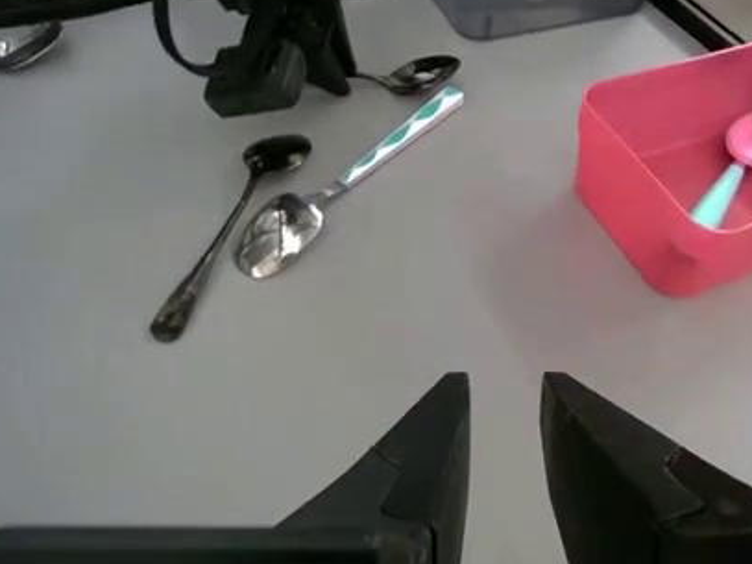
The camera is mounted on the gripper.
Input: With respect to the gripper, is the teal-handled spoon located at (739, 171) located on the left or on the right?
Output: Right.
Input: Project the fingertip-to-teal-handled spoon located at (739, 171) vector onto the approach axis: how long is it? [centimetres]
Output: About 28.6 cm.
